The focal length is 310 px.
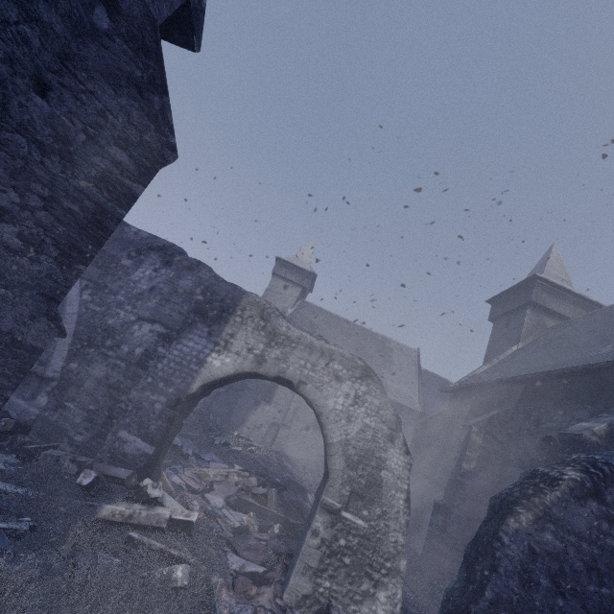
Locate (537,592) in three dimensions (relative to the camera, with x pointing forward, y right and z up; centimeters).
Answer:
(363, 273, -337)

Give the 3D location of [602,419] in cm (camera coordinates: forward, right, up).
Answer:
(750, 723, -275)

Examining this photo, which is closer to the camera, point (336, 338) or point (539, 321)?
point (539, 321)

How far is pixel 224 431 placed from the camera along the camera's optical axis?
16.2 meters

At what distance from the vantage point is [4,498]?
3.60 meters

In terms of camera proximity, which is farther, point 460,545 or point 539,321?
point 539,321

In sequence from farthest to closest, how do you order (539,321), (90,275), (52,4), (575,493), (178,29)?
(539,321), (90,275), (178,29), (575,493), (52,4)

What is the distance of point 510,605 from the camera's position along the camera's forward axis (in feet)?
11.8

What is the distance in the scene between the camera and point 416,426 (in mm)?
15969

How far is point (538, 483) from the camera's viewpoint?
432 cm

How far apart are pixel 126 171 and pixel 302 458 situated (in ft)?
72.1

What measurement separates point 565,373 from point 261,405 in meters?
18.5

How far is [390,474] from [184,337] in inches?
175

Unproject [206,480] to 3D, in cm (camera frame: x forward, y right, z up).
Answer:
(821, -268, -463)

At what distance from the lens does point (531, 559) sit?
3.73 m

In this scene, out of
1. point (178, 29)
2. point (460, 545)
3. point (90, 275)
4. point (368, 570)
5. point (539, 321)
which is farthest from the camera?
point (539, 321)

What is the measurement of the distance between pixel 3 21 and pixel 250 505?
8651mm

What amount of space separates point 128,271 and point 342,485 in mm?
5871

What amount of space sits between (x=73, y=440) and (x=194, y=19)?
725 centimetres

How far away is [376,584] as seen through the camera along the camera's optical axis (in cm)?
449

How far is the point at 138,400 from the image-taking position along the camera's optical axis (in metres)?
5.53

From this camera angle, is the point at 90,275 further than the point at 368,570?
Yes

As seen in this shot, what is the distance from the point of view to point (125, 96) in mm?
3910
